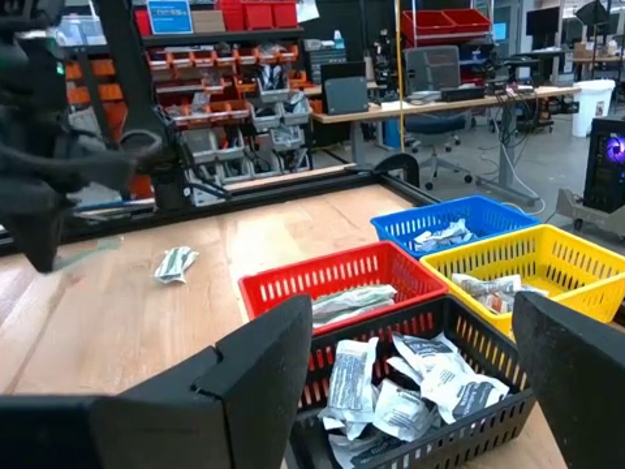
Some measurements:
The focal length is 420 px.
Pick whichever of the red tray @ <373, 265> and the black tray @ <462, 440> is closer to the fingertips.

The black tray.

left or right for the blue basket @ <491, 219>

Right.

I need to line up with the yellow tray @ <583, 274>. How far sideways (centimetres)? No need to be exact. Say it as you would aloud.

Nineteen centimetres right.

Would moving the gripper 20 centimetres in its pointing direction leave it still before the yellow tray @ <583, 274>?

Yes.

